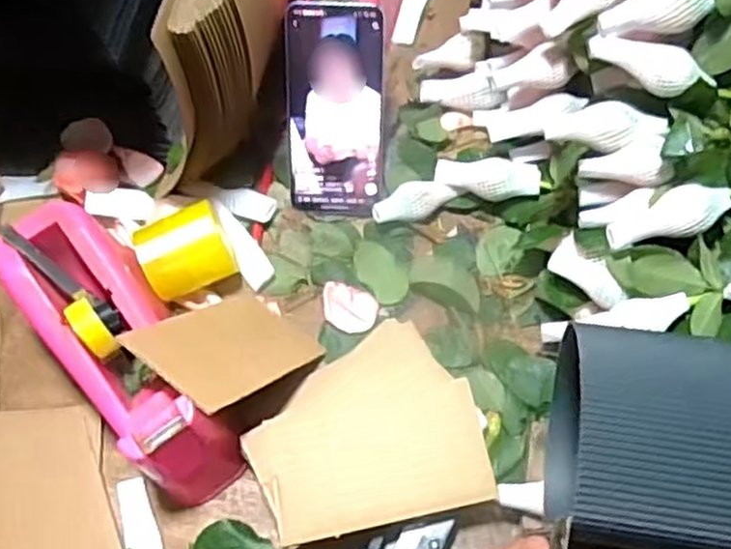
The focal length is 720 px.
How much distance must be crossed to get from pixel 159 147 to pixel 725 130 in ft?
1.416

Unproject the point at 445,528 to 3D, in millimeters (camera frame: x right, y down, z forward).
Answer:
(52, 165, 473)

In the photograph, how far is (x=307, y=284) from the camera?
22.44 inches

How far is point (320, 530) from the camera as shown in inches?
17.91

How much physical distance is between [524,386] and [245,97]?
0.283 metres

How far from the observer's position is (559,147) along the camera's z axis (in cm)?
53.0

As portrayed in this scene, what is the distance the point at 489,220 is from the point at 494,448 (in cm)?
18.3

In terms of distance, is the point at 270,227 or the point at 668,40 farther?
the point at 270,227

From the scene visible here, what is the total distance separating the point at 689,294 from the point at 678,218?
0.050 m

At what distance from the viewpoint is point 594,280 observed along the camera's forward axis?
49.6 centimetres

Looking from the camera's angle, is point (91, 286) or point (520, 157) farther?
point (520, 157)

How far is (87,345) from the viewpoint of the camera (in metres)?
0.469

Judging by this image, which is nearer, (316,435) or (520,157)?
(316,435)

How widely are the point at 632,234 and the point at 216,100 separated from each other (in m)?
0.291

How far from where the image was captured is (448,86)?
612 millimetres

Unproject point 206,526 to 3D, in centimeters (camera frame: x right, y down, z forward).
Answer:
(-10.9, 17.2, 50.4)

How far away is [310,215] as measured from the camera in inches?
23.10

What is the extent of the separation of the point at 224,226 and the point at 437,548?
0.291 metres

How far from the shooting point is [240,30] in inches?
18.19

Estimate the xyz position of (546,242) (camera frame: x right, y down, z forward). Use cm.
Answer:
(13.9, -2.5, 55.1)

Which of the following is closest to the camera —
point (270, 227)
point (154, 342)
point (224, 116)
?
point (154, 342)

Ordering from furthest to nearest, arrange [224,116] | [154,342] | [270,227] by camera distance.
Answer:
[270,227] > [224,116] > [154,342]

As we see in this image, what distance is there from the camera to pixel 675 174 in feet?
1.578
